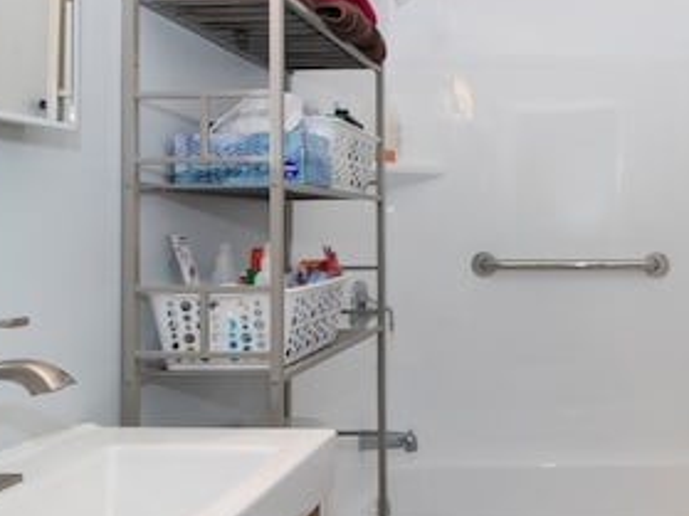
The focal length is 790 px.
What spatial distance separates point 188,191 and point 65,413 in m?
0.38

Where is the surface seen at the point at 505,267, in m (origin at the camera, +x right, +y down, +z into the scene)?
(0.56, 0.03, 2.71)

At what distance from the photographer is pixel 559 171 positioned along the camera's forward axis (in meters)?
2.70

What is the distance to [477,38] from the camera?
2.77m

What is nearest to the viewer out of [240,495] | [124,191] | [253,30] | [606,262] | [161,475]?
[240,495]

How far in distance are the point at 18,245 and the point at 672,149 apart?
7.10ft

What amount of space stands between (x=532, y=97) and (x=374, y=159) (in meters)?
0.96

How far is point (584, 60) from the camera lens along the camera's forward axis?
2.67 metres

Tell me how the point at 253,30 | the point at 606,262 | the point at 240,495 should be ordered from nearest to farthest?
the point at 240,495 < the point at 253,30 < the point at 606,262

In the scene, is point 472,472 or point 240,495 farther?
point 472,472

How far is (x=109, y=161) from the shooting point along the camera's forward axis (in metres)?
1.33

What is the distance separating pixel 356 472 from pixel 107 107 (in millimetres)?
1627

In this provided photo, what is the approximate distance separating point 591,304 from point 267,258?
165 cm

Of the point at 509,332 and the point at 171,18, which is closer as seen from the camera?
the point at 171,18

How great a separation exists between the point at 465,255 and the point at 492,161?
1.14ft

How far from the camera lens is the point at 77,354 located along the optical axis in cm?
128

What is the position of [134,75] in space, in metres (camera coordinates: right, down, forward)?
(-0.32, -0.29, 1.35)

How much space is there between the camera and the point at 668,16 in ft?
8.55

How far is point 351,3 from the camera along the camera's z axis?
1.54 metres

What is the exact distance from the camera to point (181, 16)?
4.92ft

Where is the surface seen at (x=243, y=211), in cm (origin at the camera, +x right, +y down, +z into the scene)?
(-21, -10, 181)

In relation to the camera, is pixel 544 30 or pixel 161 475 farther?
pixel 544 30

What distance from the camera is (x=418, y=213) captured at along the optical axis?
281 cm
